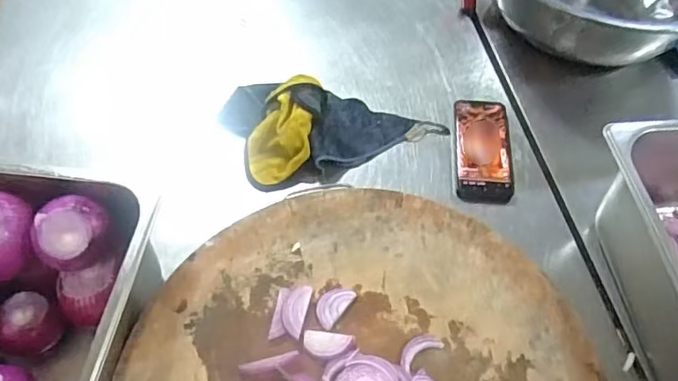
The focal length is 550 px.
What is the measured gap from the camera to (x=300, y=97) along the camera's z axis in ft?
2.478

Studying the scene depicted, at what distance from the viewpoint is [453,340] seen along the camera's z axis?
54.7 cm

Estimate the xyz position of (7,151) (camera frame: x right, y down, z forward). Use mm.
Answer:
(-455, -53, 759)

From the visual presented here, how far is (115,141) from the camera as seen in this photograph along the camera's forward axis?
81.0 centimetres

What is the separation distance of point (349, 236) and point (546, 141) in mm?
375

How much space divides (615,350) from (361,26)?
24.85 inches

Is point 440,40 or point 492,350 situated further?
point 440,40

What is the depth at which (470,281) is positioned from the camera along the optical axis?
0.583 meters

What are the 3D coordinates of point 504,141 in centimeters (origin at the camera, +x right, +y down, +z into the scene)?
(23.8, -7.1, 77.6)

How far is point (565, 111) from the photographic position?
836 mm

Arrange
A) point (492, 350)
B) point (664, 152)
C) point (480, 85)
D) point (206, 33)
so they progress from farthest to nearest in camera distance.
1. point (206, 33)
2. point (480, 85)
3. point (664, 152)
4. point (492, 350)

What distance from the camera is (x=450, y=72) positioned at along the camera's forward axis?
87.1cm

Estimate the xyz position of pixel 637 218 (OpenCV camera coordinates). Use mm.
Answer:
(308, 29, 556)

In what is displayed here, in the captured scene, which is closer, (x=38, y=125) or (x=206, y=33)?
(x=38, y=125)

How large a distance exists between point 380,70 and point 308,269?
1.337ft

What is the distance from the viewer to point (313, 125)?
763 mm

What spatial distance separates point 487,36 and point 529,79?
4.46 inches

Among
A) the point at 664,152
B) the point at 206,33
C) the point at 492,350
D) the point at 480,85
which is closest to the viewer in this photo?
the point at 492,350

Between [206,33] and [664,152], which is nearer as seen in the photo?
[664,152]

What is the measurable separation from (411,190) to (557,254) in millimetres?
203

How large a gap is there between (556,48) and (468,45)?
0.140 m

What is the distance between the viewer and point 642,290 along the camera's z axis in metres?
0.592

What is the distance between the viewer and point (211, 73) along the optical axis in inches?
35.98
